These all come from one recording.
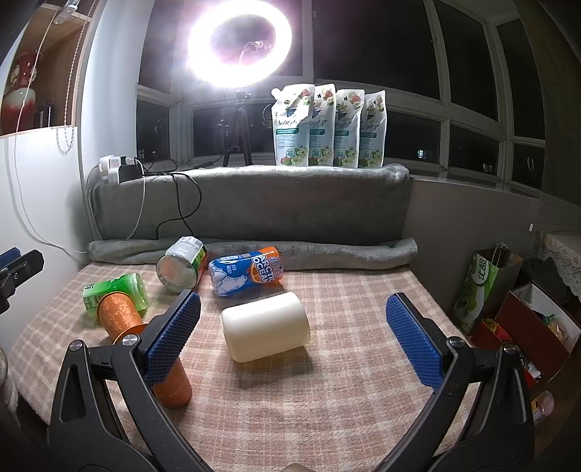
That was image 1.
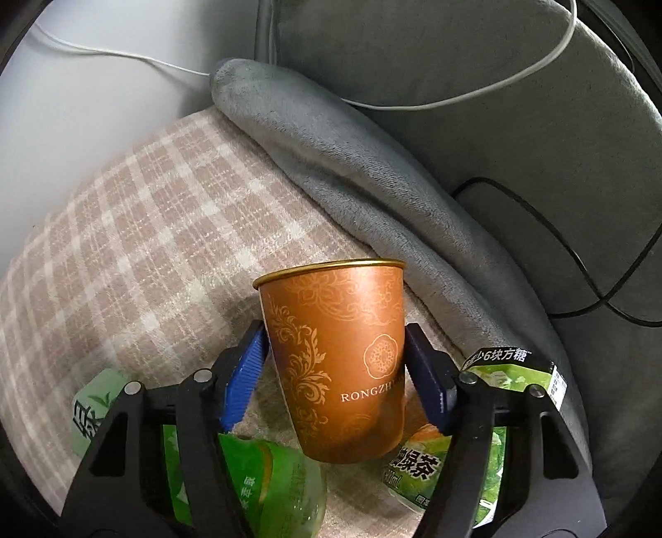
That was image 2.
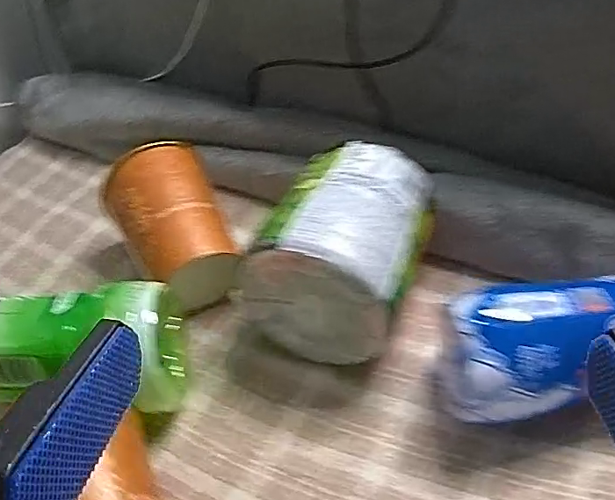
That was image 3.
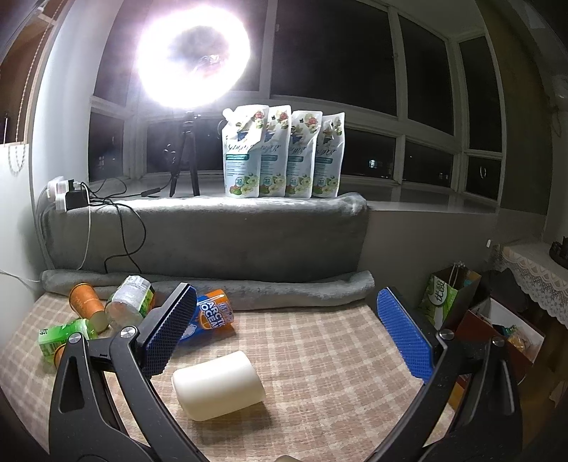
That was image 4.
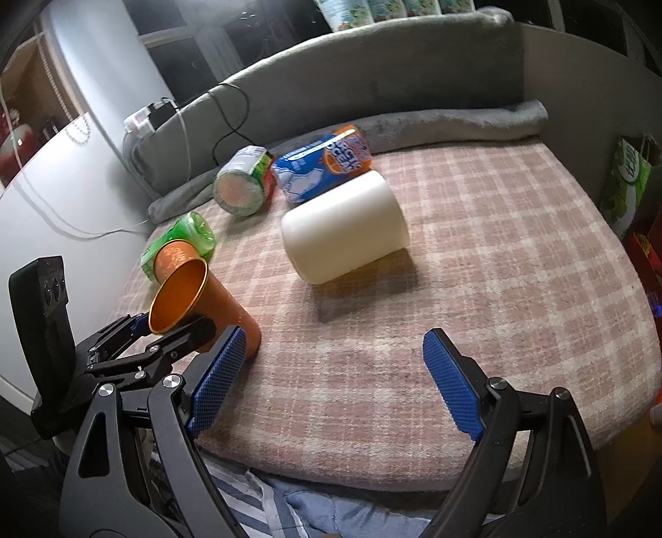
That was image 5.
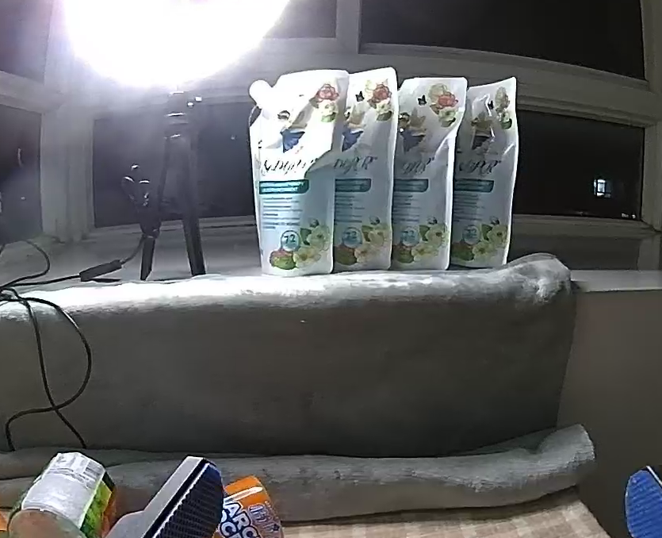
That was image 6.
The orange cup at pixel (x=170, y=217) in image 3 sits 29.0 cm from the camera.
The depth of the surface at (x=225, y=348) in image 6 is 42.0 cm.
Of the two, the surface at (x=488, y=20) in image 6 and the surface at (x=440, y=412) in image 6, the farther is the surface at (x=488, y=20) in image 6.
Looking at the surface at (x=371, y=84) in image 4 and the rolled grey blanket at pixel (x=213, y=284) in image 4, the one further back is the surface at (x=371, y=84) in image 4.
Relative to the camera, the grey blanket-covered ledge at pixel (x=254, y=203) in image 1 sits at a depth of 45.8 cm.
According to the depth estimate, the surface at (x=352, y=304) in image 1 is 34.8 cm from the camera.
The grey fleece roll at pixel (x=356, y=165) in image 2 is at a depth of 13.2 cm.
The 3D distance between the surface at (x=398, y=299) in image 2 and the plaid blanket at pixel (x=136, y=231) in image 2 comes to 16.7 cm.
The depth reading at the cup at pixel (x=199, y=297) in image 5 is 15.5 cm.
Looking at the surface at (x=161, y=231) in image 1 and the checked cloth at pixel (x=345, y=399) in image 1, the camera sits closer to the checked cloth at pixel (x=345, y=399) in image 1.
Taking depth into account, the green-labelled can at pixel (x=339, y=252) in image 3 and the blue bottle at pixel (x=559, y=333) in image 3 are 10.1 cm apart.
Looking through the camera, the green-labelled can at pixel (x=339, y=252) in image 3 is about 23.0 cm away.
